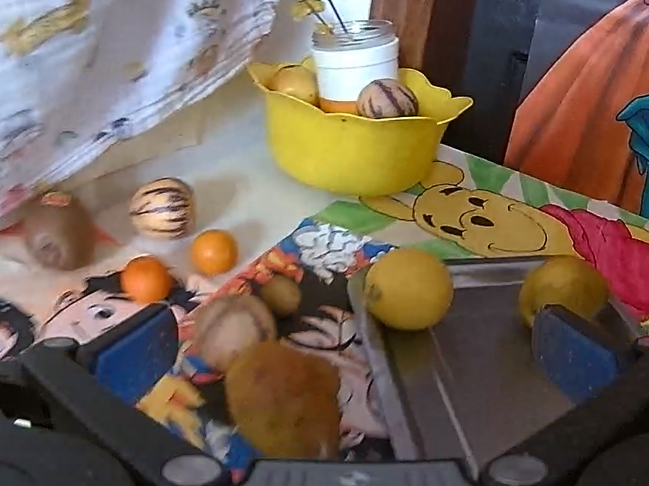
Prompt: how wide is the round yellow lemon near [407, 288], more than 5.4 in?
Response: No

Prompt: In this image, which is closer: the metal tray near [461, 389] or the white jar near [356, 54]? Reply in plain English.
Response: Looks like the metal tray.

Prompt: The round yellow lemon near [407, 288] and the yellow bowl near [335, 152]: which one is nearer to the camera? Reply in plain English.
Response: The round yellow lemon is closest.

